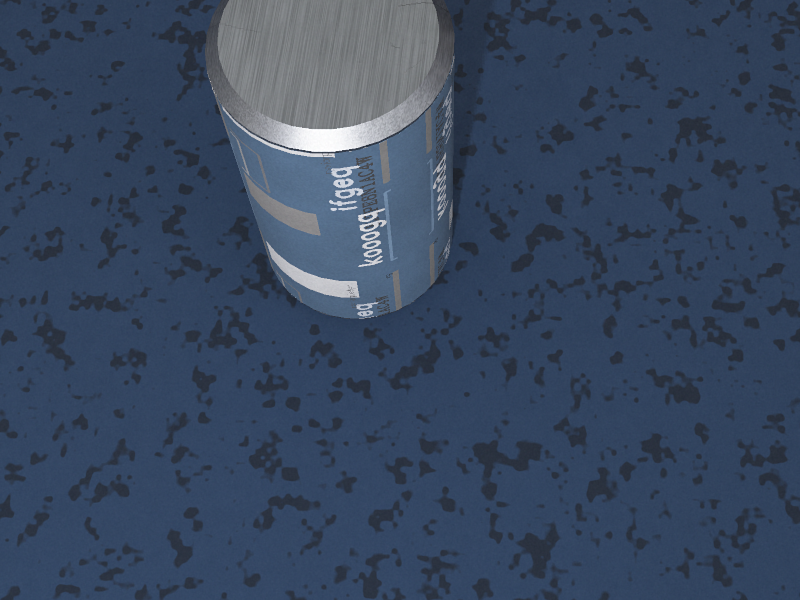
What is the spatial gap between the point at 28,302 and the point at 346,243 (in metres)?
0.13

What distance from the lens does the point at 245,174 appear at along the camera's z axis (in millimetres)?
334

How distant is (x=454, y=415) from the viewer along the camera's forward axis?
389 millimetres

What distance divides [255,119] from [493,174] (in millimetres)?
146

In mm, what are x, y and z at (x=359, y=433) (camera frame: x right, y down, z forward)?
(-13, 44, 388)

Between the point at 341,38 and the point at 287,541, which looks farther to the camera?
the point at 287,541

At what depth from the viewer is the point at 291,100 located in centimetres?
29.6

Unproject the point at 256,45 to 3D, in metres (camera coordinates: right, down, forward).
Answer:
(-0.037, -0.066, 0.303)

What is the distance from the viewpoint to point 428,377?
0.40 metres

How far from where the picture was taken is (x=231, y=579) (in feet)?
1.22

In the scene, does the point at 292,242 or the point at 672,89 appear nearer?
the point at 292,242

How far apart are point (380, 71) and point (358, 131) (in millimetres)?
18

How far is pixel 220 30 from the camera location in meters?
0.30

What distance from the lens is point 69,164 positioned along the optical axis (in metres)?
0.43

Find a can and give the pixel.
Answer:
(342, 142)

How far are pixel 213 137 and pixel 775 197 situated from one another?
0.21m

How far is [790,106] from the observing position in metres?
0.43

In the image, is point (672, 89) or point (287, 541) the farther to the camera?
point (672, 89)
